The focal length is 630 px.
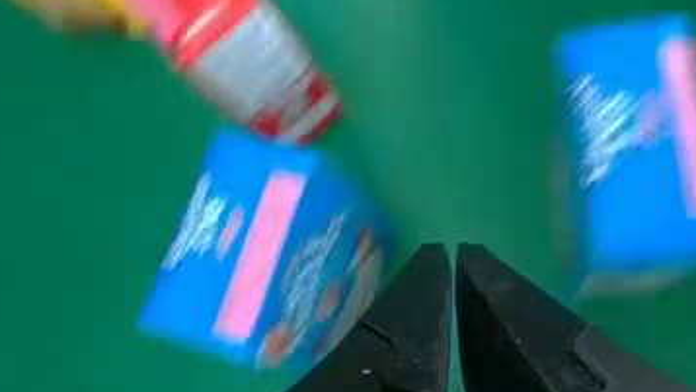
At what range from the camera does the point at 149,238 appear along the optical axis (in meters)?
0.361

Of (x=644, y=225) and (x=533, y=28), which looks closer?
(x=644, y=225)

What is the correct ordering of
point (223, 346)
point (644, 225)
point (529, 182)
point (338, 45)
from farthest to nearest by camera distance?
point (338, 45) → point (529, 182) → point (223, 346) → point (644, 225)

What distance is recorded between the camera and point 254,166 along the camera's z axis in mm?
214

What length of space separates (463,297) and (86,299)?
0.317 meters

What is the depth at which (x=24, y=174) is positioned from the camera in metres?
0.399

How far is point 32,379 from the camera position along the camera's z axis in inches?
14.10

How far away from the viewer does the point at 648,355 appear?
0.891 feet

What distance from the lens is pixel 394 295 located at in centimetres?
8.5

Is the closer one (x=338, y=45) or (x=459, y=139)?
(x=459, y=139)

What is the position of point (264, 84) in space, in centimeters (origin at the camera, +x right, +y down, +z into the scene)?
(-3.5, -4.7, 27.1)

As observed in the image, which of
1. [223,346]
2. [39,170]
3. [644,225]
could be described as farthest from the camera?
[39,170]

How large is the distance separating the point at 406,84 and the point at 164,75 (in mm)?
150

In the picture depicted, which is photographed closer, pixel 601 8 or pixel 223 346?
pixel 223 346

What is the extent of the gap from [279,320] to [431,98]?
16.6cm

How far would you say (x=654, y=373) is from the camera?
0.063 metres

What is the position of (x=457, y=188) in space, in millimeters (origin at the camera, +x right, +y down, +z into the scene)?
(55, -4, 318)

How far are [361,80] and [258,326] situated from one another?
18.4cm

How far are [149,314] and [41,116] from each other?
25.0 cm

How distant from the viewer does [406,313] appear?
0.259 ft

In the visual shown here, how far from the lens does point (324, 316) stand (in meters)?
0.252

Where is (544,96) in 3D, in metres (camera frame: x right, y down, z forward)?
(0.101, -0.051, 0.317)

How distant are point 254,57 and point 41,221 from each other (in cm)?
20.5
